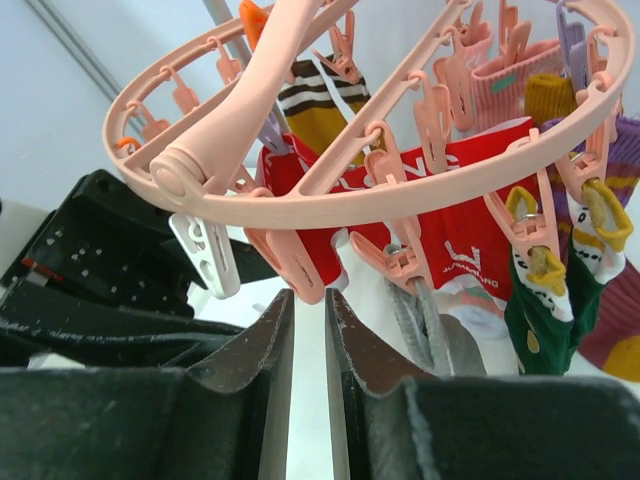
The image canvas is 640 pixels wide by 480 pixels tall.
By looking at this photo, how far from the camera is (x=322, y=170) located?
185mm

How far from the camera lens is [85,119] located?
841 mm

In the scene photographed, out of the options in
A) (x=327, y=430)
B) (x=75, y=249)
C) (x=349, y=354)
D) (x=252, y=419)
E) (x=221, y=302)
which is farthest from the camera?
(x=221, y=302)

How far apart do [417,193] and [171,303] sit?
0.162 m

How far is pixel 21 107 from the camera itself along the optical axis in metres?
0.745

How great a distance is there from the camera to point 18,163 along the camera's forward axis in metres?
0.752

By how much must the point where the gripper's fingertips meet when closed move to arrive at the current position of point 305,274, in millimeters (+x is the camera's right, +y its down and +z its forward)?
(-4, -4, 55)

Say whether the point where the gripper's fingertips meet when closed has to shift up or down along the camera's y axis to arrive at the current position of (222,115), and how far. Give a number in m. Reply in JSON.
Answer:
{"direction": "up", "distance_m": 0.080}

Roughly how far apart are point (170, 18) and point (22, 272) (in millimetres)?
619

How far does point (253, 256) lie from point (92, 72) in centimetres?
83.6

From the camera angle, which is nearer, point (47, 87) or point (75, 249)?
point (75, 249)

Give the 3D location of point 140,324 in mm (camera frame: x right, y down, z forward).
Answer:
(-85, 38, 184)

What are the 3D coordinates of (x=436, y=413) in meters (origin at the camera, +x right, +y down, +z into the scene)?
(0.010, 0.014, 0.032)

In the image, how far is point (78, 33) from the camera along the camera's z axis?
2.563 feet

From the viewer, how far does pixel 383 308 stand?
525 millimetres

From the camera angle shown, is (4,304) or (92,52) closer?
(4,304)

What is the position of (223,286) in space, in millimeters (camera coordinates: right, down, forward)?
(-47, 21, 192)

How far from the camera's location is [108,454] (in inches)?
1.18

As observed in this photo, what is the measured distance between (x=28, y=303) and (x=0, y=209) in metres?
0.050

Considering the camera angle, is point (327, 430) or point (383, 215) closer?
point (383, 215)

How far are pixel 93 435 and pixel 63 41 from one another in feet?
3.264

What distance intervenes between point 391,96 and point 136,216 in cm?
15.1

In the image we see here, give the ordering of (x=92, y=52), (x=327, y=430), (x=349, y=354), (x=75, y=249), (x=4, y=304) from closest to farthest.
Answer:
1. (x=349, y=354)
2. (x=4, y=304)
3. (x=75, y=249)
4. (x=327, y=430)
5. (x=92, y=52)

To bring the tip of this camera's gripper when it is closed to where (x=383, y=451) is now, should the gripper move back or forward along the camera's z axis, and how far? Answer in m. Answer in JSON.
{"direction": "back", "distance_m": 0.103}

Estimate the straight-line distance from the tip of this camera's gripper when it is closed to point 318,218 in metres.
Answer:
0.043

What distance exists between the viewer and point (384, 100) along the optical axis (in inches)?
7.73

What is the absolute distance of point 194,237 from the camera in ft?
0.629
